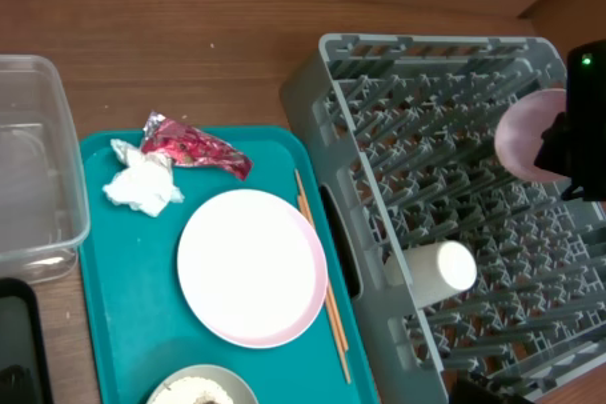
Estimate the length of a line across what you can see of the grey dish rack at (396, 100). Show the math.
True size ≈ 49.6 cm
Opposite edges: (424, 36), (543, 393)
Apparent size = √((543 - 424)² + (393 - 36)²) = 376 px
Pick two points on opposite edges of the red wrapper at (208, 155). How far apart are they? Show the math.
True size ≈ 13.4 cm
Opposite edges: (144, 130), (248, 171)
Apparent size = √((248 - 144)² + (171 - 130)²) = 112 px
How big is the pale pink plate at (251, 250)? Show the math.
True size ≈ 18.6 cm
Opposite edges: (252, 190), (252, 347)
Apparent size = 347 - 190 = 157 px
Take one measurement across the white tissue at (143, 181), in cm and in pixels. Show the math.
True size ≈ 6.7 cm
Opposite edges: (134, 209), (153, 152)
Apparent size = √((153 - 134)² + (209 - 152)²) = 60 px
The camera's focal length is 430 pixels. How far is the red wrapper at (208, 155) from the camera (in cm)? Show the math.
Distance = focal length × true size / apparent size = 430 × 13.4 / 112 = 51.4 cm
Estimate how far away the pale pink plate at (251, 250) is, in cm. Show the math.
Distance = focal length × true size / apparent size = 430 × 18.6 / 157 = 50.9 cm
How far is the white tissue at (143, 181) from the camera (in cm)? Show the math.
Distance = focal length × true size / apparent size = 430 × 6.7 / 60 = 48.0 cm
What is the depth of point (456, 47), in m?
0.66
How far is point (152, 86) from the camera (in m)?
0.55
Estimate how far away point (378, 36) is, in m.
0.58
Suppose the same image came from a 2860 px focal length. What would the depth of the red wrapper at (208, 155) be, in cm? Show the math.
Distance = focal length × true size / apparent size = 2860 × 13.4 / 112 = 342.2 cm
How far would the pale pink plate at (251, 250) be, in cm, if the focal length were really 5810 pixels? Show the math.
Distance = focal length × true size / apparent size = 5810 × 18.6 / 157 = 688.3 cm
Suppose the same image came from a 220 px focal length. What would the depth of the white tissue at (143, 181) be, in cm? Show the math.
Distance = focal length × true size / apparent size = 220 × 6.7 / 60 = 24.6 cm
